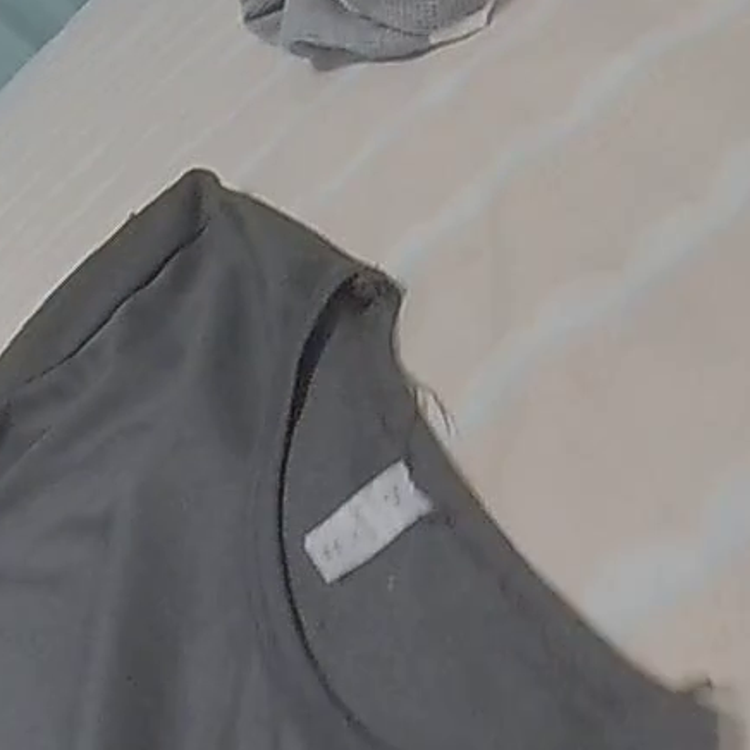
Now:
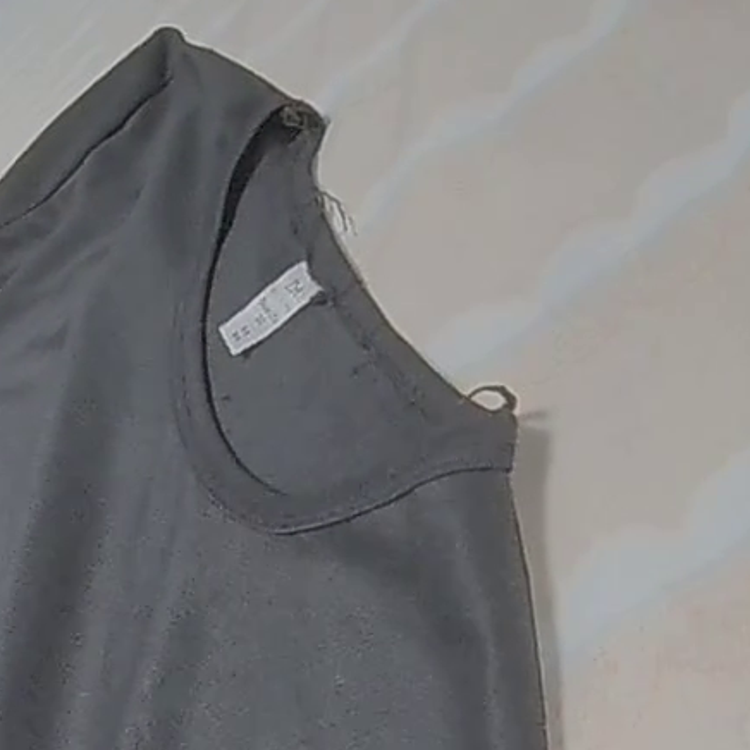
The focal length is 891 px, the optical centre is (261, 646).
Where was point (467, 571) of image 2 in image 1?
out of view
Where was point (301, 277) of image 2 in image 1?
[402, 486]
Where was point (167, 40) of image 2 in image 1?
[200, 182]
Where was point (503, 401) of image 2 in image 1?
[693, 684]
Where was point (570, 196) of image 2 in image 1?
[727, 412]
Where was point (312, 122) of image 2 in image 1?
[387, 292]
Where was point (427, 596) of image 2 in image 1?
out of view
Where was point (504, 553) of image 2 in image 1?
out of view
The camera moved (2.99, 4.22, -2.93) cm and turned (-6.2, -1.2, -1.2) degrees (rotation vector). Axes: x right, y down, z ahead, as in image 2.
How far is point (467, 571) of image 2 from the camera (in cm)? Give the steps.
In image 1: out of view, so can't triangulate
Depth by eye ≈ 17.0 cm
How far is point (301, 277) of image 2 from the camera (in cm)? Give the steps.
In image 1: (402, 486)
Lens distortion: too large to triangulate
Depth by eye ≈ 24.2 cm
